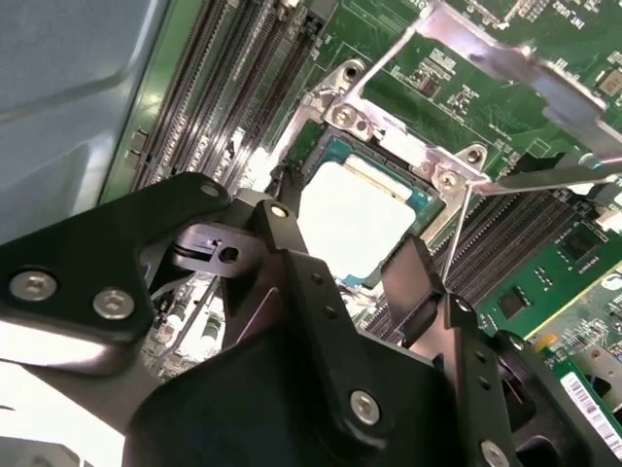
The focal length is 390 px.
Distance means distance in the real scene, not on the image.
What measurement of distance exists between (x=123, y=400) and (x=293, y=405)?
28 mm

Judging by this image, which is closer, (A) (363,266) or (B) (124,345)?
(B) (124,345)

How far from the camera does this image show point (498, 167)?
0.15m

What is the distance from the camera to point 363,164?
141 millimetres

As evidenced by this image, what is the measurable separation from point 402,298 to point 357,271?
0.03 m

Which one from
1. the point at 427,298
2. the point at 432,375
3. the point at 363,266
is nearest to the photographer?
the point at 432,375

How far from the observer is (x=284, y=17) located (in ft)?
0.39

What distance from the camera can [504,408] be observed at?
0.08 meters

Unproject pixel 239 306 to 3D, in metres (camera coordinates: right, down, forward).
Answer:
(-0.020, 0.021, 0.107)

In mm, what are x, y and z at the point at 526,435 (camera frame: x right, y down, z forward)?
(57, 54, 100)

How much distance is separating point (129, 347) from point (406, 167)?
0.363 feet

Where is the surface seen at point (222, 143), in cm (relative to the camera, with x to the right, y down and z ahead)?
(-3.3, -3.2, 14.3)

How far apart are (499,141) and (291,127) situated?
0.08 meters

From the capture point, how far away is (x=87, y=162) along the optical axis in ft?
0.47

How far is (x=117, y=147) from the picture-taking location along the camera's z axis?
14.6 cm

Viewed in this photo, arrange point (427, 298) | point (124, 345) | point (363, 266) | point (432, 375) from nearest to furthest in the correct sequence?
point (124, 345) < point (432, 375) < point (427, 298) < point (363, 266)

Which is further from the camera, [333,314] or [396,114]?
[396,114]

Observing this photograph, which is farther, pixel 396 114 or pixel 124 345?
pixel 396 114

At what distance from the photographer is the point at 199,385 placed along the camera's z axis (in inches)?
2.49

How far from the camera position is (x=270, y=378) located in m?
0.07

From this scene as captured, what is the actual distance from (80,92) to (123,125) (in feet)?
0.13

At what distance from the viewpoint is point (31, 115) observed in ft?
0.28
